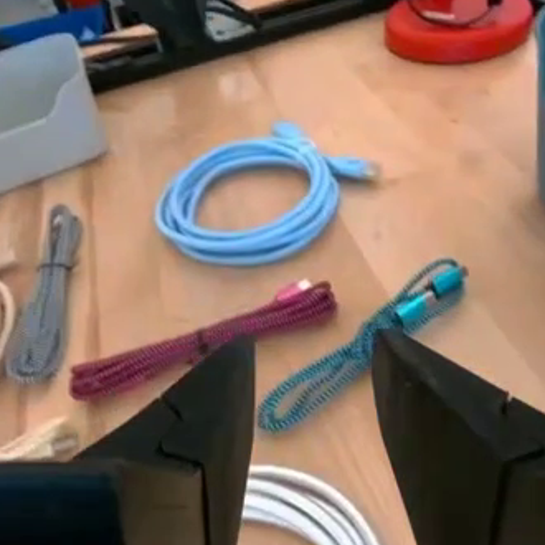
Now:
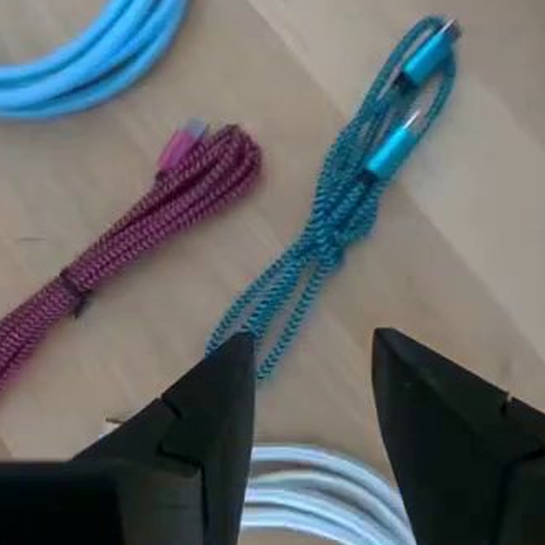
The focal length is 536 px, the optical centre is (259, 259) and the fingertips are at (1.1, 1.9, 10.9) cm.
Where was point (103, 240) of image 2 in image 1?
[227, 321]
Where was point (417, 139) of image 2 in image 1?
[431, 315]
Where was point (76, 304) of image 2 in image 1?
[194, 356]
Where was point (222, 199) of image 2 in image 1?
[307, 319]
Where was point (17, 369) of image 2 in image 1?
[137, 381]
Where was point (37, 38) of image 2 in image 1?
[231, 226]
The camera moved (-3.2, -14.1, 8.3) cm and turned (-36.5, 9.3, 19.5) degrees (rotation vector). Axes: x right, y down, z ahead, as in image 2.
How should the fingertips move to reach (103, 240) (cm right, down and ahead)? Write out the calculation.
In image 1: (227, 321)
Lens distortion: small
Corrected for the turn = (227, 321) rotated by (36.5, -9.3, -19.5) degrees = (87, -18)
Disparity in y = -18 - 240 = -258 px
Pixels from centre = -18 - 259 = -277 px
Depth = (focal length * move down - pixels from centre * move ahead) / disparity = (536 * (-14.1) - (-277) * 8.3) / (-258) = (-7557.6 - (-2299.1)) / (-258) = -5258.5 / (-258) = 20.4 cm
Right of the camera = (x - centre x) * depth / focal length = (103 - 259) * 20.4 / 536 = -5.9 cm
Down from the camera = (y - centre y) * depth / focal length = (240 - 259) * 20.4 / 536 = -0.7 cm
Offset = (right, down, depth) - fingertips = (-5.9, -0.7, 20.4) - (1.1, 1.9, 10.9) = (-7.0, -2.6, 9.5) cm
Between the fingers? no
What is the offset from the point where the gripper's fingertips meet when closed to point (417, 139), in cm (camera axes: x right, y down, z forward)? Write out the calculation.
In image 1: (431, 315)
Lens distortion: small
Corrected for the turn = (431, 315) rotated by (36.5, -9.3, -19.5) degrees = (305, -105)
Disparity in y = -105 - 139 = -244 px
Pixels from centre = -105 - 259 = -364 px
Depth = (focal length * move down - pixels from centre * move ahead) / disparity = (536 * (-14.1) - (-364) * 8.3) / (-244) = (-7557.6 - (-3021.2)) / (-244) = -4536.4 / (-244) = 18.6 cm
Right of the camera = (x - centre x) * depth / focal length = (417 - 259) * 18.6 / 536 = 5.5 cm
Down from the camera = (y - centre y) * depth / focal length = (139 - 259) * 18.6 / 536 = -4.2 cm
Offset = (right, down, depth) - fingertips = (5.5, -4.2, 18.6) - (1.1, 1.9, 10.9) = (4.4, -6.1, 7.7) cm
Between the fingers? no
